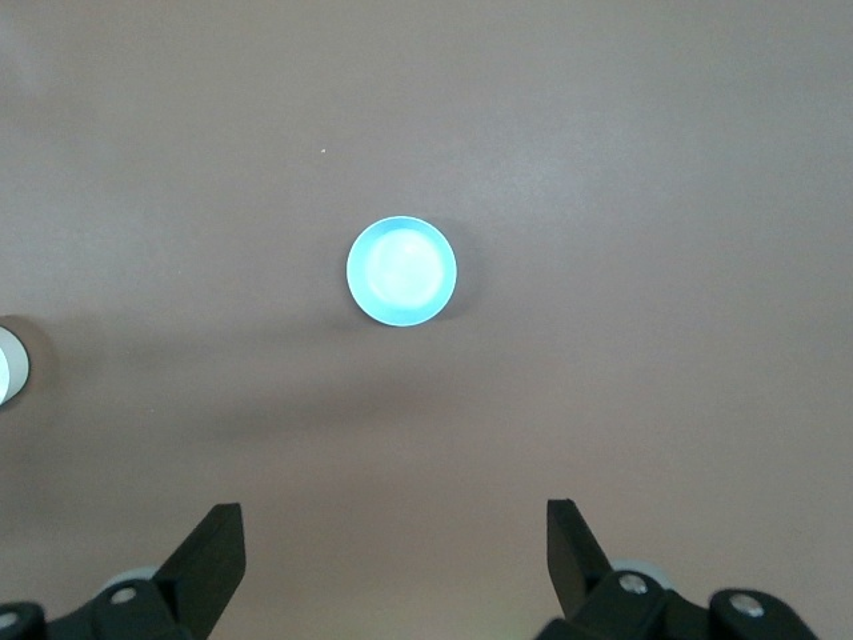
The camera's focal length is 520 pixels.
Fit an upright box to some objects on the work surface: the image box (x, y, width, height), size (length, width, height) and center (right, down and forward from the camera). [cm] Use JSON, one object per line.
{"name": "light blue bowl", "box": [347, 216, 110, 111], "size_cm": [12.1, 12.0, 2.4], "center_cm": [-2.8, -5.6, 59.6]}

